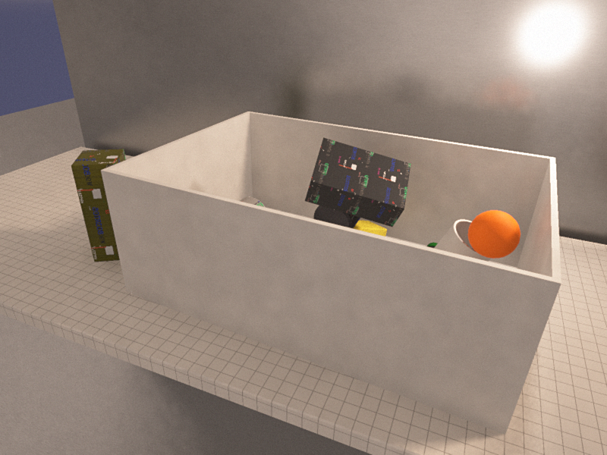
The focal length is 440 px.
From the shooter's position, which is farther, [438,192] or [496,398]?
[438,192]

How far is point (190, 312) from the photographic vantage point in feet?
2.278

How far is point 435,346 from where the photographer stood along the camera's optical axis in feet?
1.688

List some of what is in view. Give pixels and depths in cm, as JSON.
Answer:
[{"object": "box", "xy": [359, 183], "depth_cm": 72.3}]

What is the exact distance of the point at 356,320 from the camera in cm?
55.0

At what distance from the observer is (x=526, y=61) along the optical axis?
860 millimetres

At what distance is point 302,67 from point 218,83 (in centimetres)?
24.1

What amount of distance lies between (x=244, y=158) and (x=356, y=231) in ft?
1.766

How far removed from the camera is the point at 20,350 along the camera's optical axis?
1753mm

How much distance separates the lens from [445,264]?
18.25 inches

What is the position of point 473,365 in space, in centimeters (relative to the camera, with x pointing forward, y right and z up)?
(50.2, 19.4, -15.7)

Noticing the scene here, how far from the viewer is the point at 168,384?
1.624 m

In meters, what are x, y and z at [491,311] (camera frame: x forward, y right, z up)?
(0.463, 0.197, -0.088)

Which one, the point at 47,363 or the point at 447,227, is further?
the point at 47,363

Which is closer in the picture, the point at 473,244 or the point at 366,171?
the point at 473,244

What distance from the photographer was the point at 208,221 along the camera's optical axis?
1.940ft

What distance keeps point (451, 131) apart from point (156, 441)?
128.3cm

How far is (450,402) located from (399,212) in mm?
301
